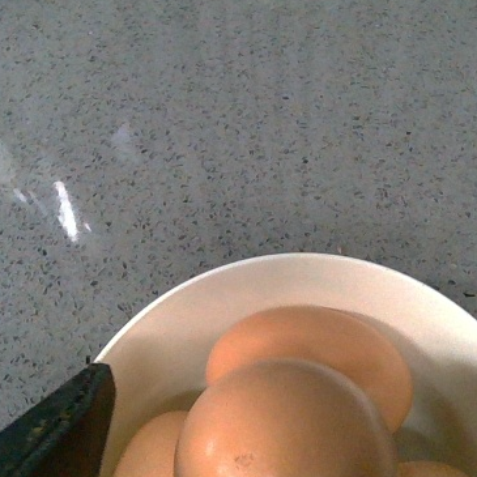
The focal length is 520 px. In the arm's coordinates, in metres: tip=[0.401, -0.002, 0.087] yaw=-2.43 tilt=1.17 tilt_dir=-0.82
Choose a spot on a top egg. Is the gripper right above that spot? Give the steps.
Top egg: pixel (284, 471)
Spot straight below the gripper: (309, 383)
Error right in the picture: about -0.005 m
Error up in the picture: about -0.020 m
Picture right, in the arm's axes = (cos(yaw), sin(yaw)) = (cos(-2.43), sin(-2.43)) = (-0.757, -0.653)
Picture up, in the arm's axes = (-sin(yaw), cos(yaw)) = (0.653, -0.757)
Move = error right * picture right + error up * picture up = -0.005 * (-0.757, -0.653) + (-0.020) * (0.653, -0.757) = (-0.009, 0.018) m
New position = tip + move = (0.401, -0.002) + (-0.009, 0.018) = (0.392, 0.016) m
Distance to move = sqrt((-0.009)^2 + 0.018^2) = 0.02012 m
Lined up (within 0.02 m)? 0.02012 >= 0.02, so no
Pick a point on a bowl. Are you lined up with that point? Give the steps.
Bowl: pixel (454, 362)
Spot straight below the gripper: (309, 383)
Error right in the picture: about 0.038 m
Error up in the picture: about 0.018 m
Picture right, in the arm's axes = (cos(yaw), sin(yaw)) = (cos(-2.43), sin(-2.43)) = (-0.757, -0.653)
Picture up, in the arm's axes = (-sin(yaw), cos(yaw)) = (0.653, -0.757)
Move = error right * picture right + error up * picture up = 0.038 * (-0.757, -0.653) + 0.018 * (0.653, -0.757) = (-0.017, -0.038) m
New position = tip + move = (0.401, -0.002) + (-0.017, -0.038) = (0.384, -0.040) m
Distance to move = sqrt((-0.017)^2 + (-0.038)^2) = 0.042 m
Lined up (within 0.02 m)? 0.042 >= 0.02, so no
